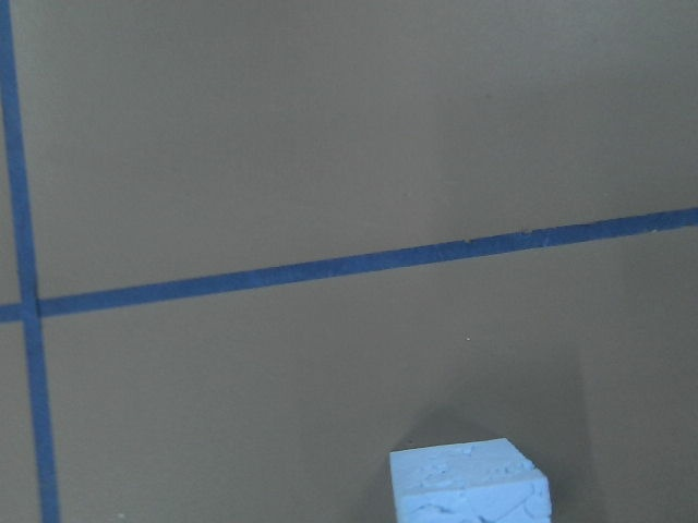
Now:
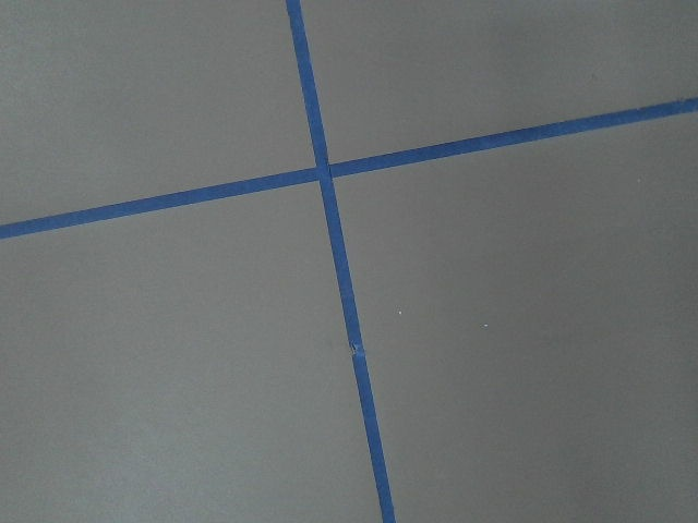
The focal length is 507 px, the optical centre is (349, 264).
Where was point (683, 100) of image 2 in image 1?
[529, 232]
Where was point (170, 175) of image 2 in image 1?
out of view
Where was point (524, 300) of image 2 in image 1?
[304, 505]
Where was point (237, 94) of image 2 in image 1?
out of view
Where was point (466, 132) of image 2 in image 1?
[229, 263]
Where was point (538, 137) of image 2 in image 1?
[328, 275]
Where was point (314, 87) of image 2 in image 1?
[26, 195]
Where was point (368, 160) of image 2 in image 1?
[92, 296]
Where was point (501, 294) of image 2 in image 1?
[272, 495]
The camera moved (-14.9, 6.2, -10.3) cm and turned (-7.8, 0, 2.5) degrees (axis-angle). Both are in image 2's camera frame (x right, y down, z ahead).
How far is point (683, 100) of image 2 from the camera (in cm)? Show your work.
Match in image 1: (529, 232)
Lens distortion: small
With the camera's turn undone = (529, 232) rotated by (7.8, 0, -2.5) degrees = (529, 154)
Shift in x = 529 - 683 = -154 px
Pixels from centre = 529 - 349 = 180 px
Depth = (focal length * move right - pixels from centre * move ahead) / shift = (507 * (-14.9) - 180 * (-10.3)) / (-154) = (-7554.3 - (-1854)) / (-154) = -5700.3 / (-154) = 37.0 cm
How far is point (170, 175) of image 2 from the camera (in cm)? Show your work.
Match in image 1: out of view, so can't triangulate
Estimated depth ~ 37.2 cm
